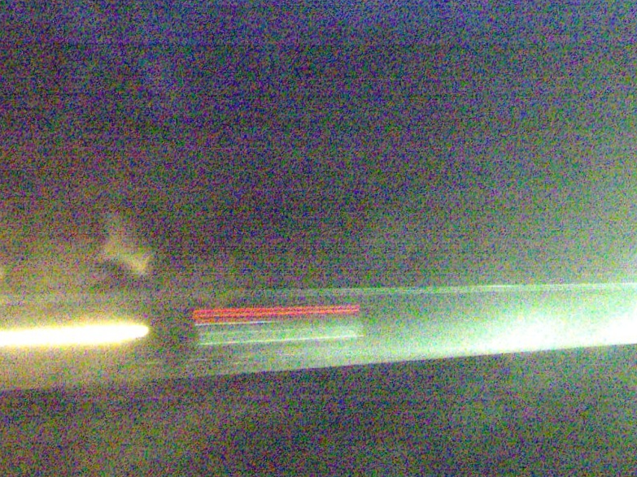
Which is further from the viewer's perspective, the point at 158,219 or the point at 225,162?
the point at 225,162

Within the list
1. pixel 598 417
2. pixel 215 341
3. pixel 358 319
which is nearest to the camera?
pixel 598 417

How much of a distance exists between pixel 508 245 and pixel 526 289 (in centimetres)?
592

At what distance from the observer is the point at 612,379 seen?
148 inches

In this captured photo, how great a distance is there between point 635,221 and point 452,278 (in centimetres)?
1910

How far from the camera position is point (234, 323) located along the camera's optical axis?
39.0 feet

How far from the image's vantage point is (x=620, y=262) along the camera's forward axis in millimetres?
48057

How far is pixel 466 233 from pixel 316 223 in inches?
366

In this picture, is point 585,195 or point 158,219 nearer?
point 158,219

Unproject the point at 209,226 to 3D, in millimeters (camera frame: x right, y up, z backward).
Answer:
(-4941, 520, -36451)

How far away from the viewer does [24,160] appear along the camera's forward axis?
124 ft

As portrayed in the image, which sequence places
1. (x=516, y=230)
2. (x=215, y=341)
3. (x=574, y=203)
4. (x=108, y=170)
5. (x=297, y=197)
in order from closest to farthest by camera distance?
(x=215, y=341) → (x=108, y=170) → (x=297, y=197) → (x=516, y=230) → (x=574, y=203)

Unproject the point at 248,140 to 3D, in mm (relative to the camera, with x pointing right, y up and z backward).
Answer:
(-3711, 5064, -42770)

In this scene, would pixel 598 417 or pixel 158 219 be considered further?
pixel 158 219

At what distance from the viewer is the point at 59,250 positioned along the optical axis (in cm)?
3261

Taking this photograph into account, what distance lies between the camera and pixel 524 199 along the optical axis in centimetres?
5271

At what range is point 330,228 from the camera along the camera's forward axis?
41.3 metres

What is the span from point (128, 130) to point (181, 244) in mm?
5827

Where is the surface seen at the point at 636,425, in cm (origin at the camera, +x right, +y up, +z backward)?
(151, -85, -379)

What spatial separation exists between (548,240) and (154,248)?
25197 mm

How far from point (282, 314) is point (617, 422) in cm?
887

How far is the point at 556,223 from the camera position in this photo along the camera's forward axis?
2007 inches

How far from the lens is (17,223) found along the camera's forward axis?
33469mm
